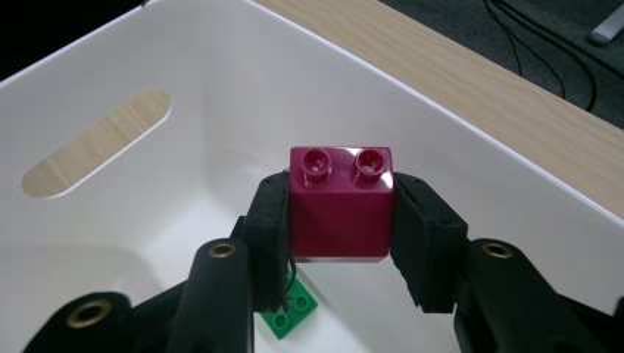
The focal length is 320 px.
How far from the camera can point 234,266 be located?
0.205ft

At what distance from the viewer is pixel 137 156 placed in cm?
19.2

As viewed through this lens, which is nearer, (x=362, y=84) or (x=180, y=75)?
(x=362, y=84)

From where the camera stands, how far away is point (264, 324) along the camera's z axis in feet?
0.70

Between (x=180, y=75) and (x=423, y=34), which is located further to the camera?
(x=423, y=34)

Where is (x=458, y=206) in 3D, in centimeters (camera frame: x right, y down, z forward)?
(6.5, 1.4, 14.1)

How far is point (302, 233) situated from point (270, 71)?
106mm

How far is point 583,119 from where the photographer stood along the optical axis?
28.9cm

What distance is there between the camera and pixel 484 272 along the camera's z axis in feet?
0.20

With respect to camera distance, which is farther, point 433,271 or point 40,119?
point 40,119

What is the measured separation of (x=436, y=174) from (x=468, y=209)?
0.068 feet

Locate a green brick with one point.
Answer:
(292, 312)

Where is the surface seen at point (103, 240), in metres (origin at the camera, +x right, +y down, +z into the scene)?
(-0.138, 0.043, 0.210)

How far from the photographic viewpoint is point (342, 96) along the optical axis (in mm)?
146

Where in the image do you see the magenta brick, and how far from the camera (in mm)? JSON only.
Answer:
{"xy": [340, 202], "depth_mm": 92}

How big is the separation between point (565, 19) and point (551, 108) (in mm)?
1365

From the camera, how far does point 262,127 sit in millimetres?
219

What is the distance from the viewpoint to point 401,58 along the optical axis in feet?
1.08

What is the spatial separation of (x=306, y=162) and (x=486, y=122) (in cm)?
25.6
